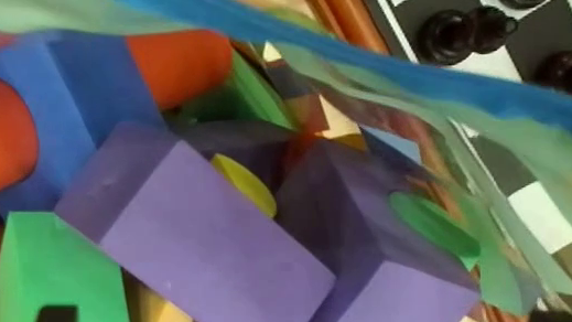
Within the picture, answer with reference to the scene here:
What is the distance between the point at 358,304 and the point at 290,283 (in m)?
0.022

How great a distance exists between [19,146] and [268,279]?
8.9cm

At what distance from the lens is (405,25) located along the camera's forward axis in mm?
434

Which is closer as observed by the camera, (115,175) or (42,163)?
(115,175)

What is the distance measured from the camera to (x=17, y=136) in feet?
0.809

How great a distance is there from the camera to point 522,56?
44.9 cm

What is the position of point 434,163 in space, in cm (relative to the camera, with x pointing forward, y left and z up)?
(25.7, -4.4, -0.1)

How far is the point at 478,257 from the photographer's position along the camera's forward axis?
27.1 cm

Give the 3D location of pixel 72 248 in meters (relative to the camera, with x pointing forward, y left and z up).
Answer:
(0.243, 0.066, -0.027)

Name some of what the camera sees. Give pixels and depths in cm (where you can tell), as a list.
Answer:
- purple block [202, 243]: 22.5 cm
- long green block [49, 297]

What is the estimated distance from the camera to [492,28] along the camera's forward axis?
1.268ft

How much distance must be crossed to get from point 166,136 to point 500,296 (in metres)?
0.122

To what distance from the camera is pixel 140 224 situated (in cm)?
21.5

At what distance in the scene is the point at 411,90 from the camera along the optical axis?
15.4 centimetres

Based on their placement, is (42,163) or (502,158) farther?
(502,158)

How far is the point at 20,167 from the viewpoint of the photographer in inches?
9.91

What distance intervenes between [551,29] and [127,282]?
283mm

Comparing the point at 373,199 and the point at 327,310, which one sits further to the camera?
the point at 373,199
